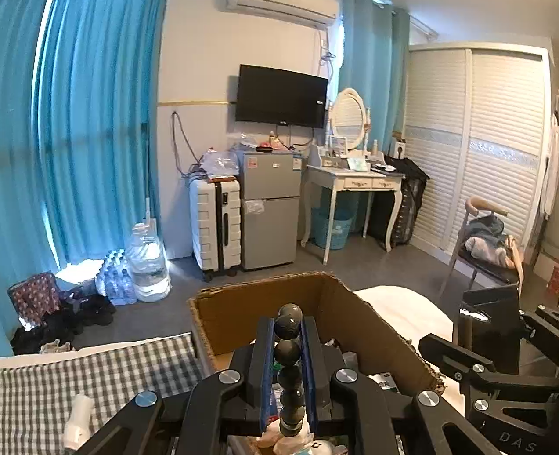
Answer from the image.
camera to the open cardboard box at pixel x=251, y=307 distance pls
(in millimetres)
about 400mm

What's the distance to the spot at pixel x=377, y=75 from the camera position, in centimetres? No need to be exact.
about 210cm

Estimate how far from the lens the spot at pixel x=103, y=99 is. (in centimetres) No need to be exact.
about 143cm

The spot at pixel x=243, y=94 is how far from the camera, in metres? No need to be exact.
about 1.73m

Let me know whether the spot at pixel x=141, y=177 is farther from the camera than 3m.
no

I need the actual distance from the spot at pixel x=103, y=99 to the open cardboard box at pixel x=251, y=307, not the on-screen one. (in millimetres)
about 1881mm

